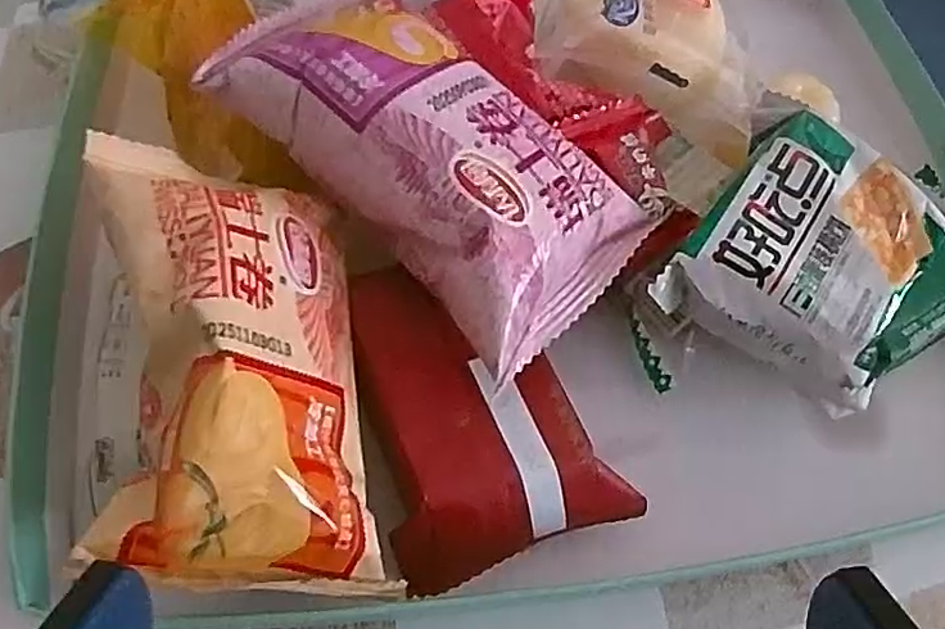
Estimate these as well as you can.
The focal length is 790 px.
For a person standing where the camera is and facing the same way, which hand, right or left, is farther from the green packet at (826,263)?
A: right
B: left
Answer: B
If this shot were printed on clear film and looked at from the front, would the pink packet at (505,217) appear on the right or left of the green packet at (826,263)?
A: right
B: left
Answer: B
